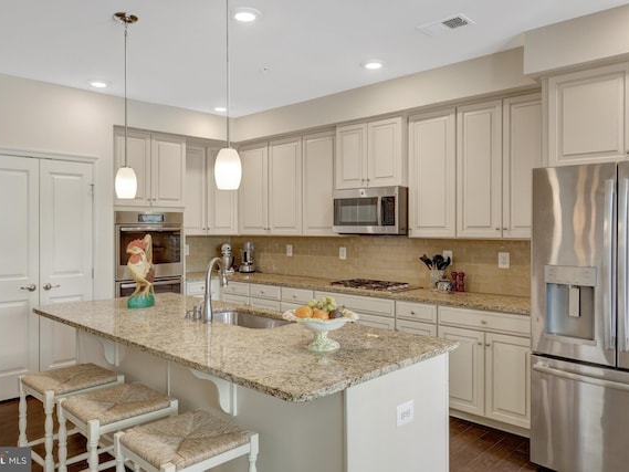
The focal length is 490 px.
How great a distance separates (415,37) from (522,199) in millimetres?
1366

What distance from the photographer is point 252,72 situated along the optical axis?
3.90 m

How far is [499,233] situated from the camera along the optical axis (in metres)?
3.64

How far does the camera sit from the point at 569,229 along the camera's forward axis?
269 centimetres

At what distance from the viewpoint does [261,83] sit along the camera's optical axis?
421cm

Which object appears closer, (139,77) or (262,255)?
(139,77)

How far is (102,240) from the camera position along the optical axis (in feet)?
14.8

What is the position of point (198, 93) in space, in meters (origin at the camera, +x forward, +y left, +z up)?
(4.52, 1.08, 1.32)

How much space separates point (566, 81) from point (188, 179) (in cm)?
382

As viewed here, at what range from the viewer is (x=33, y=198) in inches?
161

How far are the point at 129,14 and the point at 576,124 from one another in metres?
2.71

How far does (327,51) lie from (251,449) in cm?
266

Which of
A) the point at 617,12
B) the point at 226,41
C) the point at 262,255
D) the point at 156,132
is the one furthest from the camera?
the point at 262,255

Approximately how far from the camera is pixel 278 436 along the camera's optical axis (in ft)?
6.59

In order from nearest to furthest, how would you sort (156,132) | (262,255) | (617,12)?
(617,12), (156,132), (262,255)

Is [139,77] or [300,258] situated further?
[300,258]

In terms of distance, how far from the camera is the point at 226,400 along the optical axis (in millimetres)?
2167

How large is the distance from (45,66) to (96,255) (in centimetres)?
166

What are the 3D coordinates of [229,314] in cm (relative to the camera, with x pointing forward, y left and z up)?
(317, 55, -51)

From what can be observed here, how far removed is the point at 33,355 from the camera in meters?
4.12

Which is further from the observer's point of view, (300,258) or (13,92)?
(300,258)

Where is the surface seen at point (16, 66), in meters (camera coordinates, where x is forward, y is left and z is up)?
(3.75, 2.30, 1.31)

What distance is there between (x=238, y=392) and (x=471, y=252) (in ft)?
8.52
